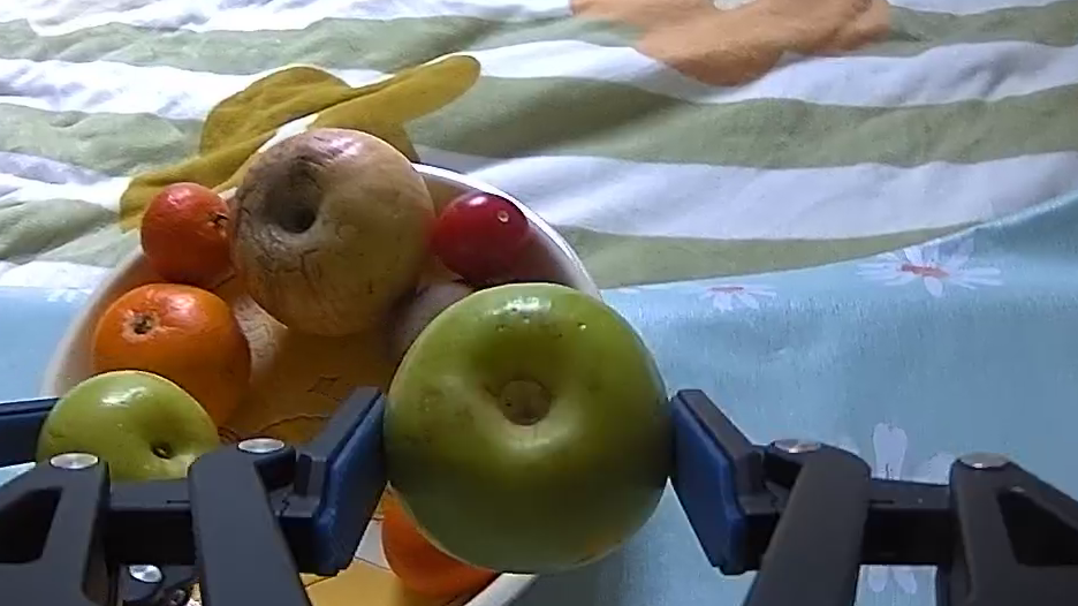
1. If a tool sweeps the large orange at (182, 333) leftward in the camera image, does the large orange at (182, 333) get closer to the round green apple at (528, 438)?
no
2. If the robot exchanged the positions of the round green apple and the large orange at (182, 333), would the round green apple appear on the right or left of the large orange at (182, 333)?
left
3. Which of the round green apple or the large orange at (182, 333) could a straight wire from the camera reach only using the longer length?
the large orange
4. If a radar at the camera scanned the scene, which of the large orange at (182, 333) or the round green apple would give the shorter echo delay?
the round green apple
